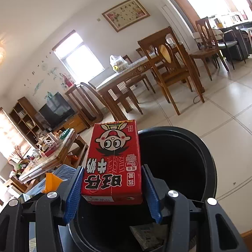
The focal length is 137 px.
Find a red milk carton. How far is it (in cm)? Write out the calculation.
Pixel: (113, 162)
Edge pixels: (85, 164), (141, 162)
Apparent size = sqrt((141 - 85)**2 + (164 - 162)**2) = 56 px
Actual size ~ 5.1 cm
Distance = focal length * actual size / apparent size = 137 * 5.1 / 56 = 12.5 cm
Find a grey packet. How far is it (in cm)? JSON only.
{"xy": [146, 235], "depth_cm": 27.3}
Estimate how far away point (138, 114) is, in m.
2.23
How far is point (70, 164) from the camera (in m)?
1.92
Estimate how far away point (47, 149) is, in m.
2.02
